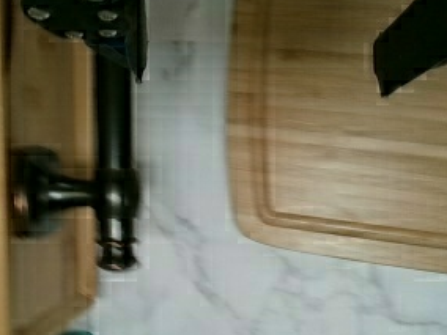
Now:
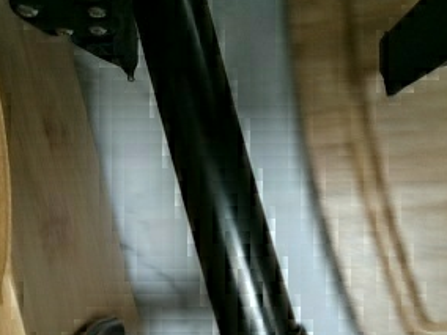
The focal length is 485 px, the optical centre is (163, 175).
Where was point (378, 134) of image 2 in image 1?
[267, 93]
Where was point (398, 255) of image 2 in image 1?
[263, 168]
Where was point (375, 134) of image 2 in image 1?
[265, 93]
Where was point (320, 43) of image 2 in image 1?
[246, 30]
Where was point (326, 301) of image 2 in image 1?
[220, 191]
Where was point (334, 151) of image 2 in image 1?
[240, 99]
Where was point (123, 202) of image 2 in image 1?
hidden
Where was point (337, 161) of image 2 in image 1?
[240, 105]
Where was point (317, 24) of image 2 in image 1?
[247, 18]
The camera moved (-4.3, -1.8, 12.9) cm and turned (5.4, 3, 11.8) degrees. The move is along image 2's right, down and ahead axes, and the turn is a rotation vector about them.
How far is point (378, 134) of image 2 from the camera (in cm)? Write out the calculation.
Match in image 1: (267, 93)
Lens distortion: small
With the camera's turn undone = (267, 93) rotated by (-5.4, -3, -11.8) degrees = (226, 123)
Parallax in x = 226 - 378 = -152 px
Pixels from centre = 226 - 163 = 63 px
Depth = (focal length · move right - pixels from centre · move ahead) / parallax = (485 · (-4.3) - 63 · 12.9) / (-152) = (-2085.5 - 812.7) / (-152) = -2898.2 / (-152) = 19.1 cm
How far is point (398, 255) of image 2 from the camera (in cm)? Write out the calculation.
Match in image 1: (263, 168)
Lens distortion: small
With the camera's turn undone = (263, 168) rotated by (-5.4, -3, -11.8) degrees = (238, 196)
Parallax in x = 238 - 398 = -160 px
Pixels from centre = 238 - 163 = 75 px
Depth = (focal length · move right - pixels from centre · move ahead) / parallax = (485 · (-4.3) - 75 · 12.9) / (-160) = (-2085.5 - 967.5) / (-160) = -3053 / (-160) = 19.1 cm
